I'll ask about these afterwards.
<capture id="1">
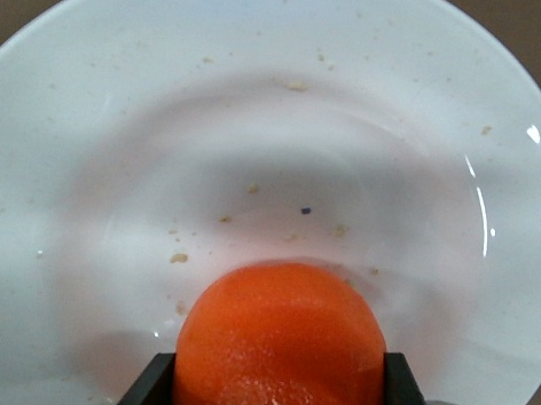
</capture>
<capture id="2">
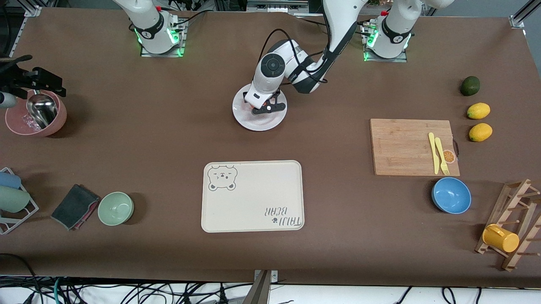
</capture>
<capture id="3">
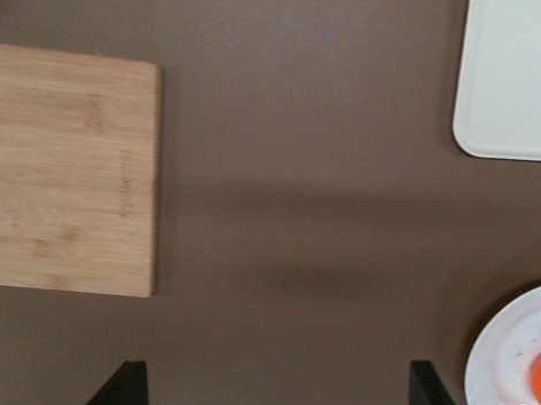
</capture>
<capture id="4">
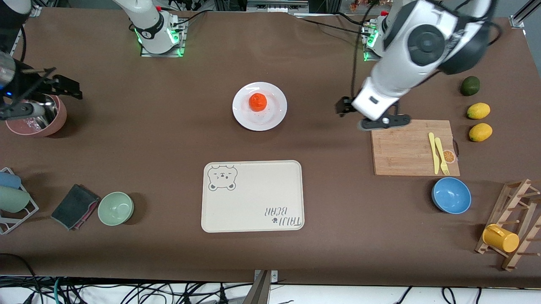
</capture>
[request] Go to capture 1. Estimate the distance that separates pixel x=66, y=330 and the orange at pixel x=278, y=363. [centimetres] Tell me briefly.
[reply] About 10 cm, straight-line.
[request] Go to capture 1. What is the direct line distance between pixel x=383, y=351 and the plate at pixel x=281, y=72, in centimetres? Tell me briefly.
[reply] About 10 cm.
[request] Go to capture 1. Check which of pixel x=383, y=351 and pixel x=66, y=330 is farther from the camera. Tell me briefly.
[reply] Pixel x=66, y=330 is farther.
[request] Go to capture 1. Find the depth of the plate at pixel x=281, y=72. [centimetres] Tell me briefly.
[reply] Maybe 14 cm.
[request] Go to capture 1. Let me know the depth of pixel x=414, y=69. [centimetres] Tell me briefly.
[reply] Looks like 13 cm.
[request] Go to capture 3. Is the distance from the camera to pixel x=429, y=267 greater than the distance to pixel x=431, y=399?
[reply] yes
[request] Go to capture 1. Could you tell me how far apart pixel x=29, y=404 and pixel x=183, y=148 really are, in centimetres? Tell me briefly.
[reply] It's about 12 cm.
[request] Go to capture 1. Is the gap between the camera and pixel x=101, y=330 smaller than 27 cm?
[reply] yes
